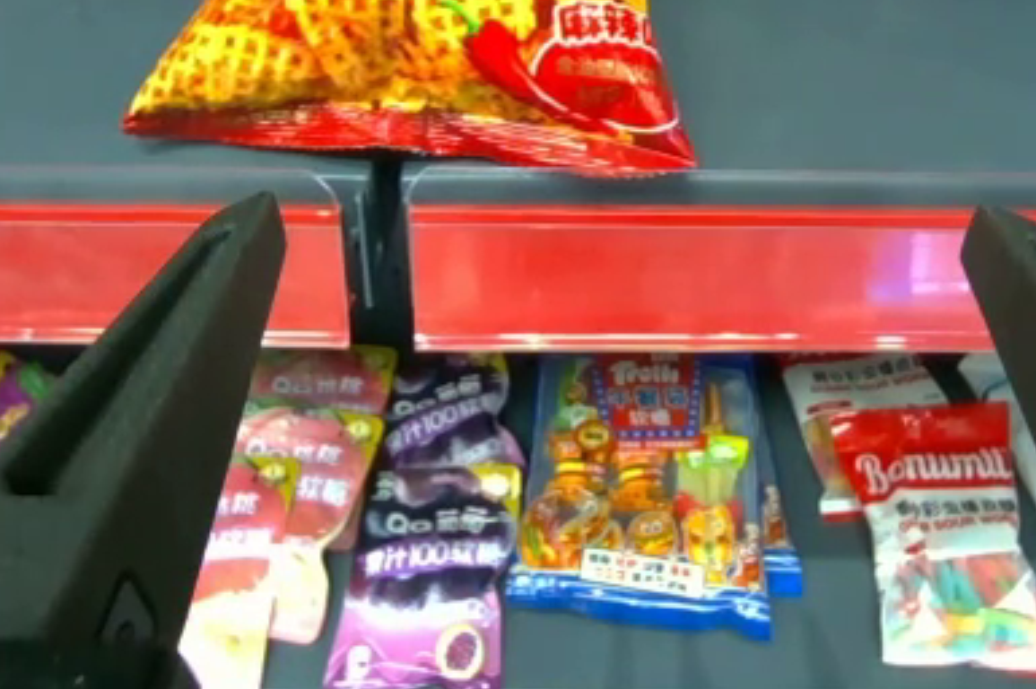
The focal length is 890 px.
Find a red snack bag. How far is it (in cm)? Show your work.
Position in the image: (927, 458)
Endpoints: (925, 407), (984, 667)
Size in pixels = √((984 − 925)² + (667 − 407)²) = 267 px
Actual size ≈ 17.6 cm
Distance from the camera = focal length × actual size / size in pixels = 890 × 17.6 / 267 = 58.7 cm
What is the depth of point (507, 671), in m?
0.546
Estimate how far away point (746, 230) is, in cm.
22.5
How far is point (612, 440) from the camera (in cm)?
63.0
